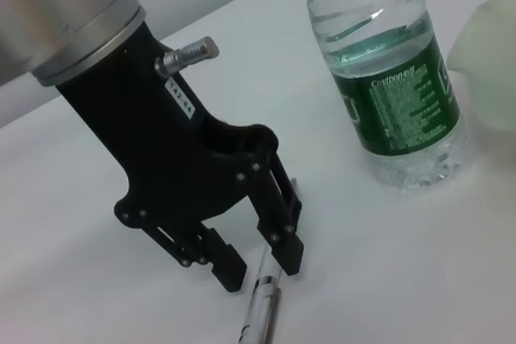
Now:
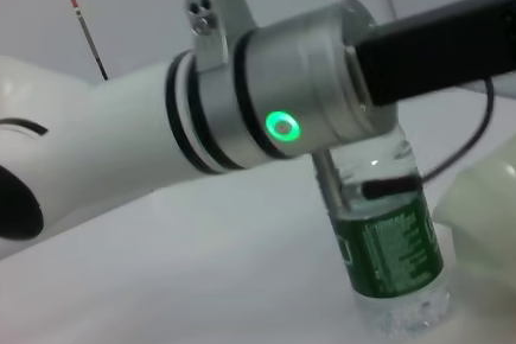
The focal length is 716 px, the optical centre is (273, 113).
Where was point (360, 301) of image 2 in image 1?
[370, 159]
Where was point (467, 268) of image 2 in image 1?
[485, 122]
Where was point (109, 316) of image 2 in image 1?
[118, 180]
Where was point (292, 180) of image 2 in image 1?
[298, 25]
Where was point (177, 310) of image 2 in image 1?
hidden
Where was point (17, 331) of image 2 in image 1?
[29, 200]
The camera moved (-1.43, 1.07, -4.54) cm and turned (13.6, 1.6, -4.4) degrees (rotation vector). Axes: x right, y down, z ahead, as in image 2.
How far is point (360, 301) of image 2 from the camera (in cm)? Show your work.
Match in image 1: (370, 159)
Lens distortion: small
With the camera's turn undone = (370, 159) rotated by (-13.6, -1.6, 4.4) degrees = (343, 342)
Parallax in y = 342 - 301 = 41 px
Pixels from centre = 342 - 113 = 229 px
Depth = (focal length * move down - pixels from centre * move ahead) / parallax = (716 * 1.07 - 229 * (-4.54)) / 41 = (766.12 - (-1039.66)) / 41 = 1805.78 / 41 = 44.0 cm
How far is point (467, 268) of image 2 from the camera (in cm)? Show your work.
Match in image 1: (485, 122)
Lens distortion: small
With the camera's turn undone = (485, 122) rotated by (-13.6, -1.6, 4.4) degrees = (462, 311)
Parallax in y = 311 - 268 = 43 px
Pixels from centre = 311 - 113 = 198 px
Depth = (focal length * move down - pixels from centre * move ahead) / parallax = (716 * 1.07 - 198 * (-4.54)) / 43 = (766.12 - (-898.92)) / 43 = 1665.04 / 43 = 38.7 cm
